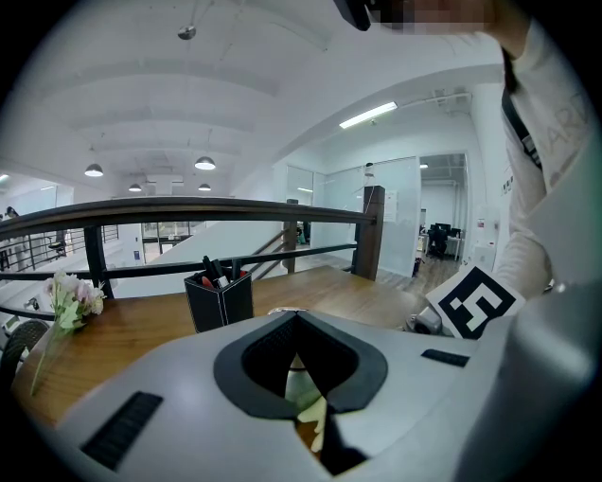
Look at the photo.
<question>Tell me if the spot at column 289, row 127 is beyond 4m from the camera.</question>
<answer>No</answer>
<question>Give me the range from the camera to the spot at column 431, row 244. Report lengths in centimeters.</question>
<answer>Estimated at 422.6cm.</answer>
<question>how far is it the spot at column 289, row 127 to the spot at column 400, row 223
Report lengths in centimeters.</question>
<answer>Looks like 294.4cm.</answer>
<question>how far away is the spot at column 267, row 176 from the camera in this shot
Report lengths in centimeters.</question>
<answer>I'd estimate 343.0cm.</answer>
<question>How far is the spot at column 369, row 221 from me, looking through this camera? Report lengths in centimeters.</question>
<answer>I'd estimate 115.3cm.</answer>
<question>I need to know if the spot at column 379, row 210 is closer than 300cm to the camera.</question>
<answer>Yes</answer>
